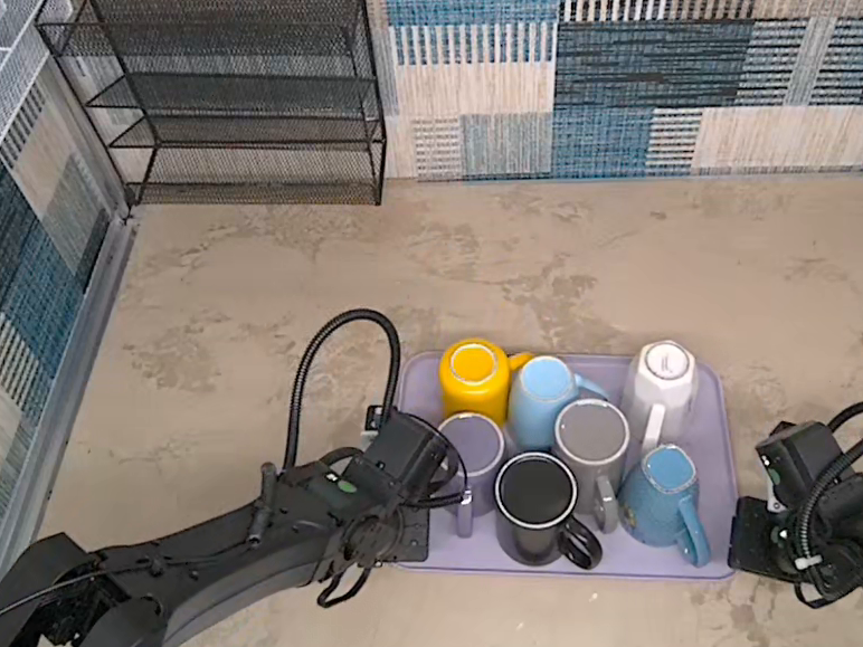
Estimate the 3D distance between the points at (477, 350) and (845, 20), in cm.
63.3
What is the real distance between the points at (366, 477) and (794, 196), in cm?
79.7
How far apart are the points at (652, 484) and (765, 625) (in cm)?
18.7
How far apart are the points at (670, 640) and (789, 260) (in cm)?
52.4
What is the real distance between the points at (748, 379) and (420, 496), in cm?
47.5
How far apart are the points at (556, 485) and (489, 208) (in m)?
0.493
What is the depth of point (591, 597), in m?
0.866
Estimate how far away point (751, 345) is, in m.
1.063
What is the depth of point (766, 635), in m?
0.838
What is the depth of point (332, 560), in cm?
62.2
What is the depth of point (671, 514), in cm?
84.2
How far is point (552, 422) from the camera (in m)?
0.863
